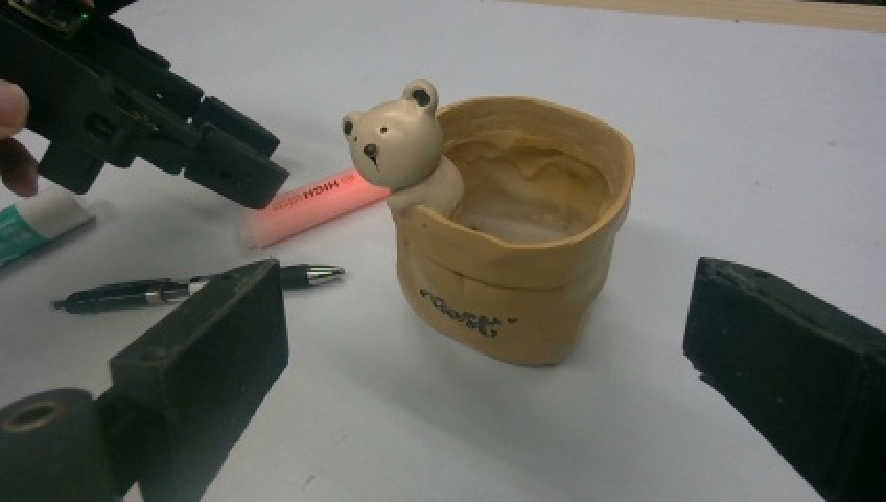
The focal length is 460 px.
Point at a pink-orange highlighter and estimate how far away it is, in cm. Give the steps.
Position in the image: (306, 206)
Endpoints: (304, 186), (319, 223)
Apparent size = sqrt((319 - 304)**2 + (223 - 186)**2) = 40 px
Actual size ~ 2.1 cm
Distance from the camera = focal length * actual size / apparent size = 460 * 2.1 / 40 = 24.1 cm
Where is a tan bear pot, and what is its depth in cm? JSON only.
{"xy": [502, 266], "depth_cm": 12.9}
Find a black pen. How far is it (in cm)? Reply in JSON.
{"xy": [157, 291], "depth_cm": 21.9}
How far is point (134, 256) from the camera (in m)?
0.249
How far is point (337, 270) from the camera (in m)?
0.214
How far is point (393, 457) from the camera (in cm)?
16.3
